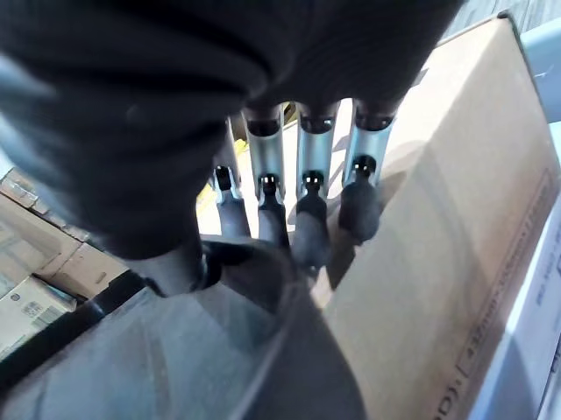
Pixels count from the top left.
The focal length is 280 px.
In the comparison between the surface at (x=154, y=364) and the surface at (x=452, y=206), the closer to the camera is the surface at (x=154, y=364).
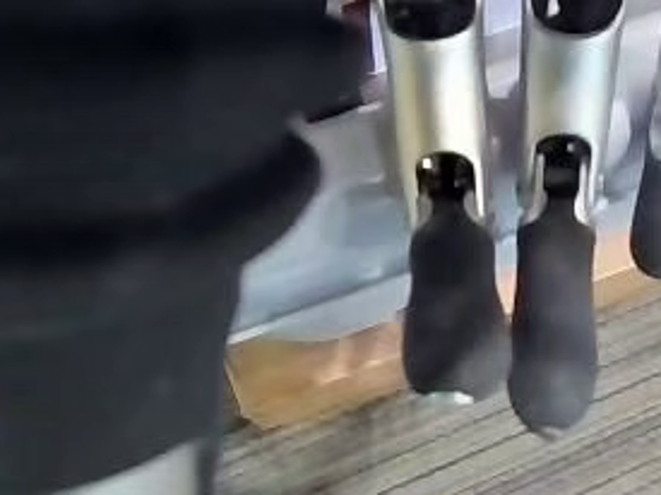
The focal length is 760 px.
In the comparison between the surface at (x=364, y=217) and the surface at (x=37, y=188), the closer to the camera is the surface at (x=37, y=188).
